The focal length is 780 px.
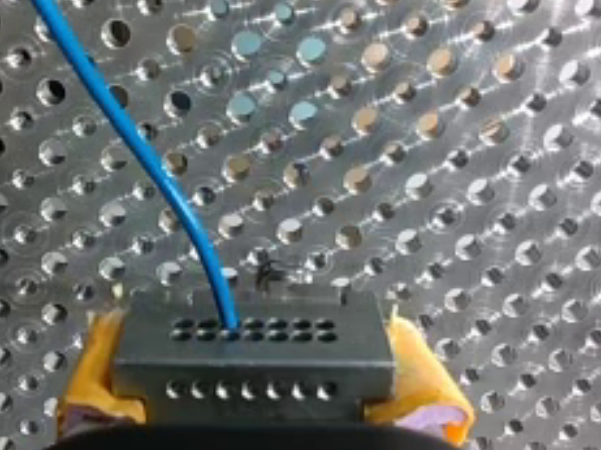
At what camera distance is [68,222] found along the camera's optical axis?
0.857ft

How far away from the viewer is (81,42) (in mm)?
240

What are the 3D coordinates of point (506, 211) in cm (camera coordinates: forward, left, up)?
(26.6, -6.8, 0.4)

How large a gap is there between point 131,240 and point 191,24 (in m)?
0.076

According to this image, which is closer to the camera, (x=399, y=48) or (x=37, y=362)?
(x=399, y=48)

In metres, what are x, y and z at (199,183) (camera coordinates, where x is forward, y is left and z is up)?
(0.257, 0.034, 0.014)

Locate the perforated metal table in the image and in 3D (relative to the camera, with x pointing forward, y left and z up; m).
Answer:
(532, 92), at (0.250, -0.072, 0.041)

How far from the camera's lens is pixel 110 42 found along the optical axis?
240mm

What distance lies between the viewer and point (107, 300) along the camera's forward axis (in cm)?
27.3

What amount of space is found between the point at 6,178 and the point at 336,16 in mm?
119

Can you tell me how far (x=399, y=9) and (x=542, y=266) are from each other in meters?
0.101

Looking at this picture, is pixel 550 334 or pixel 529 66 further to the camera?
pixel 550 334

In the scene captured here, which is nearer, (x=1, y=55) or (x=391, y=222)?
(x=1, y=55)

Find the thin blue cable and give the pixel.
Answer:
(118,110)

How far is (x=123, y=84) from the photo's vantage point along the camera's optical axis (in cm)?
24.4

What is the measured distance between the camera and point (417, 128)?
0.839 ft

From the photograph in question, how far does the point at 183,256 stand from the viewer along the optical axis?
0.267m

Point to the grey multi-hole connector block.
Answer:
(253, 352)

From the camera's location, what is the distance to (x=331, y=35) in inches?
9.48

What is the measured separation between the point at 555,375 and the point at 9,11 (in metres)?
0.224
